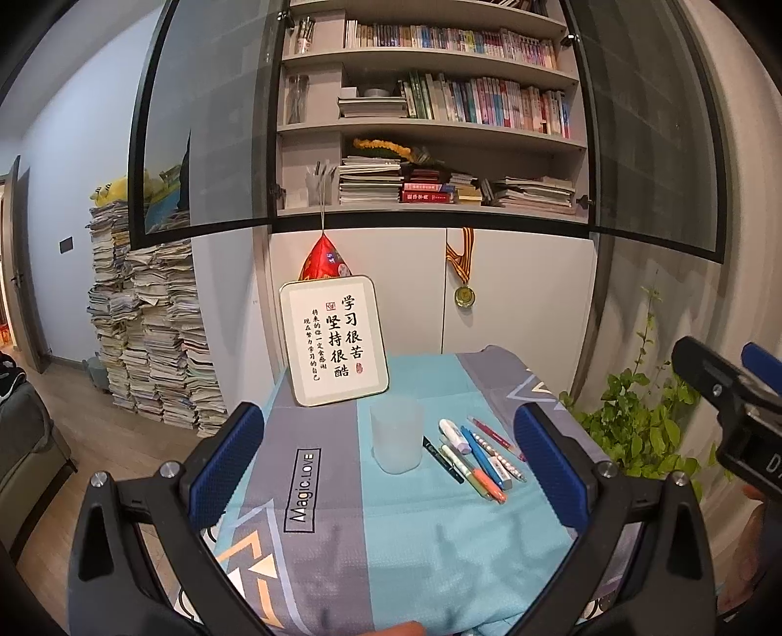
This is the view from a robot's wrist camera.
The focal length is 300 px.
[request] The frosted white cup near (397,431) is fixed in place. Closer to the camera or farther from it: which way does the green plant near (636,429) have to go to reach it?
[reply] closer
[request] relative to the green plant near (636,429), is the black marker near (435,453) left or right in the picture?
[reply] left
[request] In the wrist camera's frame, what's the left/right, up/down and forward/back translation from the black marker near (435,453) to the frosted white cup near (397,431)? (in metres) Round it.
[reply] 0.06 metres to the left, 0.06 metres up and 0.06 metres back
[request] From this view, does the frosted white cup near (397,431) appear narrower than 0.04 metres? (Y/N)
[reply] N
